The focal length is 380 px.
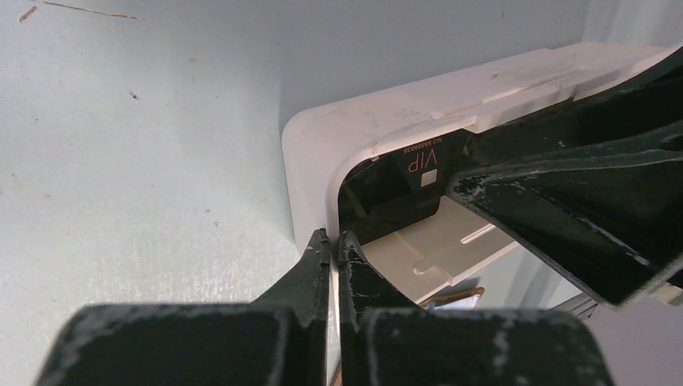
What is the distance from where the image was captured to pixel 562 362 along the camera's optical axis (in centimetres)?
3.1

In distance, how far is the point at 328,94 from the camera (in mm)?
177

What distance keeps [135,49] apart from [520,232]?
164mm

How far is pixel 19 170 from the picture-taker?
12.4 centimetres

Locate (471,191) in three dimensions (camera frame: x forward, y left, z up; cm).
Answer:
(16.2, -5.6, 0.1)

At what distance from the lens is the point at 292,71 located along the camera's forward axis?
0.16 meters

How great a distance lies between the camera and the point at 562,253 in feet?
0.50

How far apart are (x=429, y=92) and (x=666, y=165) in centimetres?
9.5

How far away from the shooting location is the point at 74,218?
0.14m

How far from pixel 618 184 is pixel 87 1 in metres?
0.19

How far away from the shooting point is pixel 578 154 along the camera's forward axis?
0.447 ft

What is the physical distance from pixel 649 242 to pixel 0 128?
0.22 m

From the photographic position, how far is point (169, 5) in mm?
126

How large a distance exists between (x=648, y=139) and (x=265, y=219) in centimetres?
15.9

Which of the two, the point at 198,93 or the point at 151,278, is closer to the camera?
the point at 198,93

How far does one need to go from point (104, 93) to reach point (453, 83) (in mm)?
153

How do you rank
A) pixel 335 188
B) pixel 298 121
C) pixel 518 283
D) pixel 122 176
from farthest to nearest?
1. pixel 518 283
2. pixel 298 121
3. pixel 122 176
4. pixel 335 188

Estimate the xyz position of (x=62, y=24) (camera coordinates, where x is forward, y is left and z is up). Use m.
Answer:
(0.113, 0.085, 0.052)

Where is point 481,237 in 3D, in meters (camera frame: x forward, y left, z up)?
(0.212, -0.079, -0.025)

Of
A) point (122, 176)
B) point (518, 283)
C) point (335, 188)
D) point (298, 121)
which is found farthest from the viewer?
point (518, 283)

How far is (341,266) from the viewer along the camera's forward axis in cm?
10.9

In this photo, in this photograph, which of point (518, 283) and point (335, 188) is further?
point (518, 283)

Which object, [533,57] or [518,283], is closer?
[533,57]
